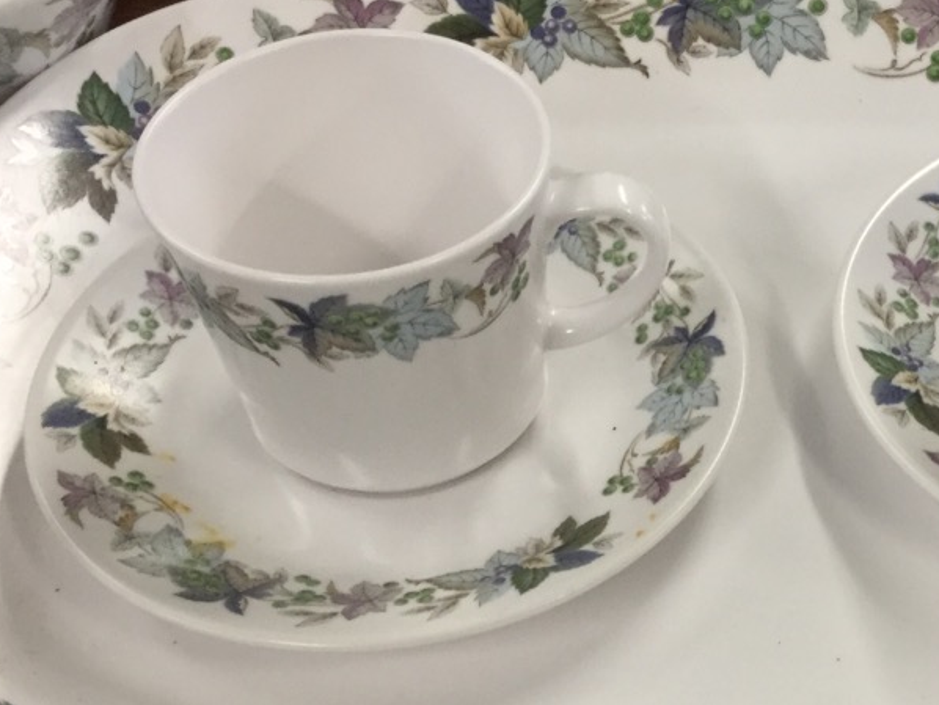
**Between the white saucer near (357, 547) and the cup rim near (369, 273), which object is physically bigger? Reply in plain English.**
It's the white saucer.

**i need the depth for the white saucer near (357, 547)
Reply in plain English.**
Somewhere near 43.9 centimeters.

